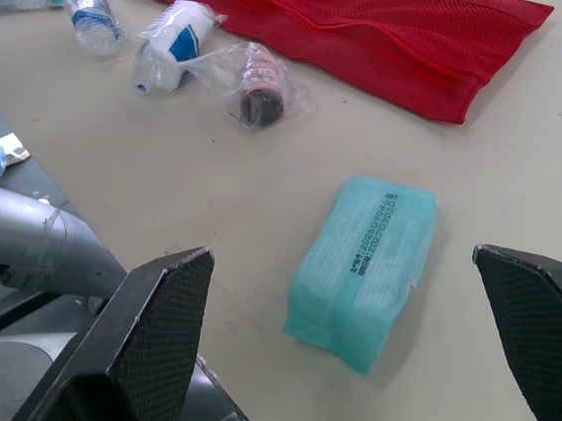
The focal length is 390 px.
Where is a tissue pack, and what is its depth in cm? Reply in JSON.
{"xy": [367, 270], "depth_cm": 15.9}
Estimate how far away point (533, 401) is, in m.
0.077
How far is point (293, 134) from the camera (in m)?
0.242
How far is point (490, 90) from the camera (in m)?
0.262
